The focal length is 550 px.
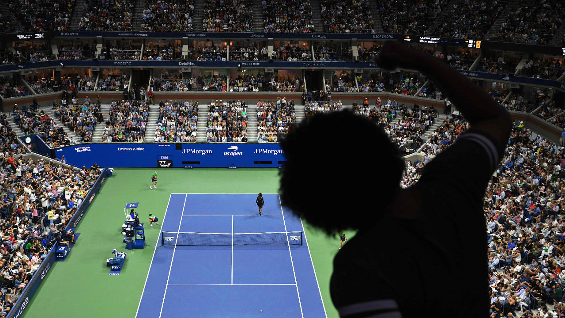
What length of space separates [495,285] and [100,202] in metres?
22.5

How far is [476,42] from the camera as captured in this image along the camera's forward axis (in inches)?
1703

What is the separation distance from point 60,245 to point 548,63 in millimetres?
34867

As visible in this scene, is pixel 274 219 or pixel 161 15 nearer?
pixel 274 219

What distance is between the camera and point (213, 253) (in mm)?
26344

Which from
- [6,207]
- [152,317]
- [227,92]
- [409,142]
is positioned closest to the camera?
[152,317]

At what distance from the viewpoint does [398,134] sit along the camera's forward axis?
40.6m

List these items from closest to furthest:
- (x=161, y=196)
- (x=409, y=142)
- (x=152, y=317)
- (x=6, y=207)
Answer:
(x=152, y=317) < (x=6, y=207) < (x=161, y=196) < (x=409, y=142)

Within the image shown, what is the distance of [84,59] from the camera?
46406mm

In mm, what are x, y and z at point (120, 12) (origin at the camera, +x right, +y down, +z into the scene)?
(-14561, -13174, 49000)

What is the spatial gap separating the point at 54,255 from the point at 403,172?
2604 cm

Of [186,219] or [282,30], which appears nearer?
[186,219]

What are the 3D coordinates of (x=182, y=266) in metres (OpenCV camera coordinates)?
(-4.55, 4.93, 24.94)

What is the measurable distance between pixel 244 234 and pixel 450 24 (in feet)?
95.1

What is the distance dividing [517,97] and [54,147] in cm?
3387

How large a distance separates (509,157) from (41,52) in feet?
122

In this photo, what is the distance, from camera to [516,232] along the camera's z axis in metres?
23.8

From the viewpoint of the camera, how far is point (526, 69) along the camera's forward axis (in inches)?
1597

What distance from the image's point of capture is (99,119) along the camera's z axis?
4253cm

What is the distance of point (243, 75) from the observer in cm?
4919

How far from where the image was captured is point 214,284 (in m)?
23.4

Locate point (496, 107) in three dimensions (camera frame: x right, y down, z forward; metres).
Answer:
(0.76, -0.18, 1.94)
